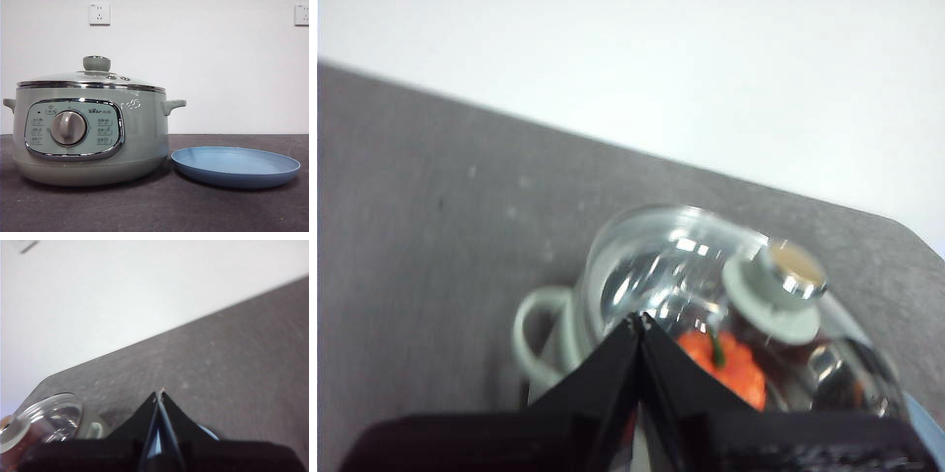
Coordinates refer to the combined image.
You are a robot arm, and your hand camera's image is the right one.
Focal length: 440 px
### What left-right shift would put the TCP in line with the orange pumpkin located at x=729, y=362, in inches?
3 in to the right.

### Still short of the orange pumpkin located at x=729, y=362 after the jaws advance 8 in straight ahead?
No.

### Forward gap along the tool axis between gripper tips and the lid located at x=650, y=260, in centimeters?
About 23 cm.

